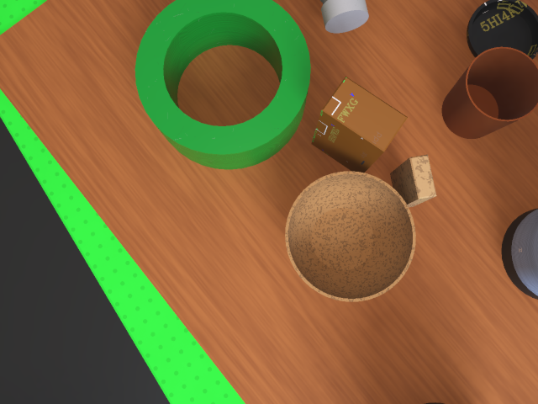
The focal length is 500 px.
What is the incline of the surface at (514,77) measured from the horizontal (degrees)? 86
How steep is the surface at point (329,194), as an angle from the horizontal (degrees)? 56
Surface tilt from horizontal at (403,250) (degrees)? 75
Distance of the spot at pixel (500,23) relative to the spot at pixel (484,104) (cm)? 6.4
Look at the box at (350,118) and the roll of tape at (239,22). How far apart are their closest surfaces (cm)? 1.4
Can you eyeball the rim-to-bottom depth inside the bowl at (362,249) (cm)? 3.6
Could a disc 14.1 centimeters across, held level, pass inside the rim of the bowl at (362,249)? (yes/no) No.
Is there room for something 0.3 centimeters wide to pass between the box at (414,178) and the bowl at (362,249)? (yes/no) Yes.
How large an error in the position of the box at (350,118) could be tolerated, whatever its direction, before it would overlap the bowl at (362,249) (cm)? 0.6
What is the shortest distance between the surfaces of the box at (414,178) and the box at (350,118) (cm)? 1.6
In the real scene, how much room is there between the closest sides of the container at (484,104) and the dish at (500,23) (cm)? 1.2
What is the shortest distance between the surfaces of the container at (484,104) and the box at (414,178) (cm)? 4.1
